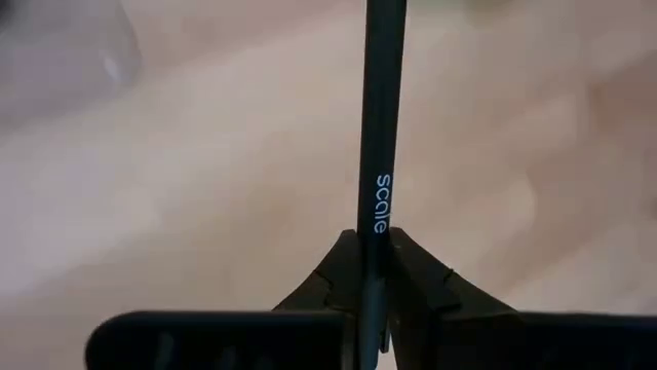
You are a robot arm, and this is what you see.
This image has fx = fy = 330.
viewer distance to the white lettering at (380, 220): 4 in
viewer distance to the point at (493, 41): 12 in
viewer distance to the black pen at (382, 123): 3 in
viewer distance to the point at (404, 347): 3 in
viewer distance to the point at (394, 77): 3 in
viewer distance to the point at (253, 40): 10 in
